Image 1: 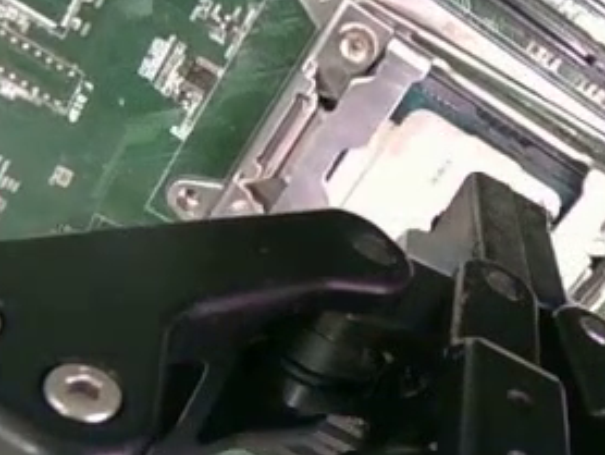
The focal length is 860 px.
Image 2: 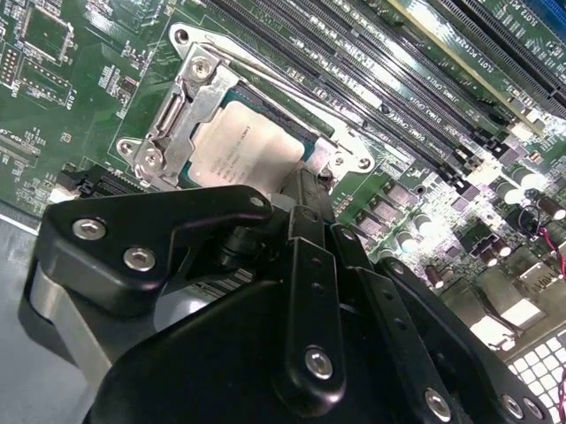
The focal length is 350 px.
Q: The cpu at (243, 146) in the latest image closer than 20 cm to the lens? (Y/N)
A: Y
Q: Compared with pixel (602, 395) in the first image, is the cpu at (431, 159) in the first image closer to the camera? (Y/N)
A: N
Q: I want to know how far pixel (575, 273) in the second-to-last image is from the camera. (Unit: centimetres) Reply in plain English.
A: 18.7 cm.
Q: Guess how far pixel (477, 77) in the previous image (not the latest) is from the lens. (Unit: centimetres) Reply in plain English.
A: I'd say 17.4 cm.
